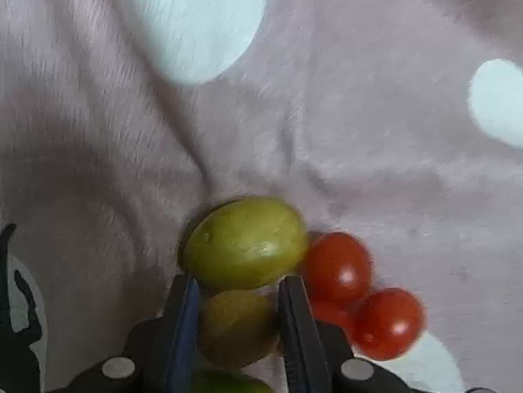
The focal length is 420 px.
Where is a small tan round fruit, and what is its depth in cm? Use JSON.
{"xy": [239, 334], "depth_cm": 11.7}
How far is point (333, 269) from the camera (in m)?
0.15
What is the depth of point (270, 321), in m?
0.12
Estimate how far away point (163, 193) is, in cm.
15.0
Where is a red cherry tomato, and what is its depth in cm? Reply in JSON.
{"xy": [338, 263], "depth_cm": 15.3}
